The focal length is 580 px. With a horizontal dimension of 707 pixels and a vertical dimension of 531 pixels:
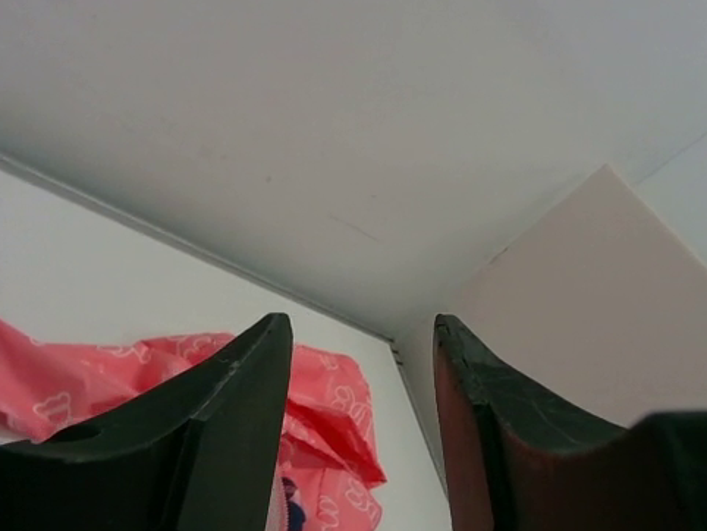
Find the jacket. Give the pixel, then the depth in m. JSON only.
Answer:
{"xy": [311, 401], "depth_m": 0.722}

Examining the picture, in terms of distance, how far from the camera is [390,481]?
0.85 m

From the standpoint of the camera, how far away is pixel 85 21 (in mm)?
662

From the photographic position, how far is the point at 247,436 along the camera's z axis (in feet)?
0.34

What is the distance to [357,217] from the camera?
3.251 ft

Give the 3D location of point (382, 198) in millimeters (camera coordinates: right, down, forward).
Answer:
(49, -113, 976)

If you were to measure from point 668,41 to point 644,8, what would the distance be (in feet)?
0.31

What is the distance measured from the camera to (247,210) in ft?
2.99

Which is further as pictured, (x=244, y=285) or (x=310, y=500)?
(x=244, y=285)

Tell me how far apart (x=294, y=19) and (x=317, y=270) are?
1.492 feet

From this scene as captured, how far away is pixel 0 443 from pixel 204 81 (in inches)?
18.93

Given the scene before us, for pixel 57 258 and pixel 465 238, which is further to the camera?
pixel 465 238

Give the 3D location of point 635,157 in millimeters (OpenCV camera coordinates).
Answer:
(547, -209, 1077)

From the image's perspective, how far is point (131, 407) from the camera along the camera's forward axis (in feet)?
0.29

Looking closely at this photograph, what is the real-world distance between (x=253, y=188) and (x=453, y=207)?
0.37 metres

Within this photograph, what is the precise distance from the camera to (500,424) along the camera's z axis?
7.3 cm

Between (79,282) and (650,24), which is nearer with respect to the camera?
(79,282)

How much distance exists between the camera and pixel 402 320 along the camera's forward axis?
1.23 metres
